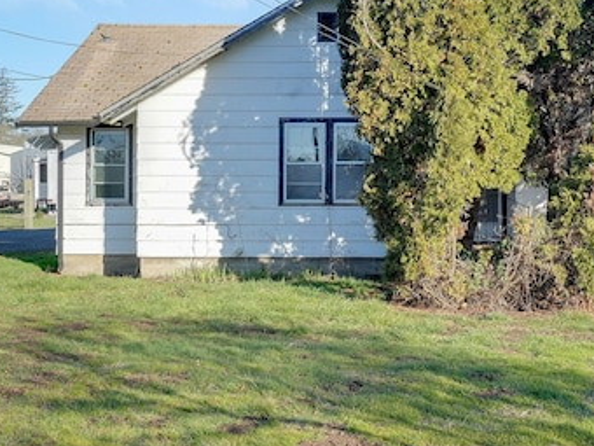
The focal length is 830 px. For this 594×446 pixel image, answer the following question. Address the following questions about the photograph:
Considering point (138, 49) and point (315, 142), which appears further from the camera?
point (138, 49)

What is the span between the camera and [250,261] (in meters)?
14.4

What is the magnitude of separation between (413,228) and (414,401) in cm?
483

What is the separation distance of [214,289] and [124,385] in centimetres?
582

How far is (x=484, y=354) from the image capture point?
8.00m

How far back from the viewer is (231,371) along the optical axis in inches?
287

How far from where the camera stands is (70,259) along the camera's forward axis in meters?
15.4

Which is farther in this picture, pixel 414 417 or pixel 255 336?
pixel 255 336

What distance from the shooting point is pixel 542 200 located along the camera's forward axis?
1400 cm

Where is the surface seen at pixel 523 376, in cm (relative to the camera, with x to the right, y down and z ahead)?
(193, 131, 699)

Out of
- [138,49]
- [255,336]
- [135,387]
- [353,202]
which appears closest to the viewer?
[135,387]

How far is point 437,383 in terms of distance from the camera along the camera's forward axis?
6802 mm

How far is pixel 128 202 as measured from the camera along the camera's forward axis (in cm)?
1533

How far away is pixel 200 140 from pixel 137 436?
9.32 metres

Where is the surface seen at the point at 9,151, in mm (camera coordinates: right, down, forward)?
(-25136, -6364, 74866)

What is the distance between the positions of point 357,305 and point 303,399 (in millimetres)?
4914

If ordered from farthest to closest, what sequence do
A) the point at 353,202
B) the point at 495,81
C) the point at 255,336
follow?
1. the point at 353,202
2. the point at 495,81
3. the point at 255,336

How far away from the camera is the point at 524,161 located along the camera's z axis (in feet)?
39.7

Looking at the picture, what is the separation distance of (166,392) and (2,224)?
98.2ft

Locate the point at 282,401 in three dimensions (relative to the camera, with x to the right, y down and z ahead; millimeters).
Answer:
(-104, 1329, 6288)

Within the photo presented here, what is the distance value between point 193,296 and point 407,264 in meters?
3.19

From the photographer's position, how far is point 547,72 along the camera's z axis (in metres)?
11.6
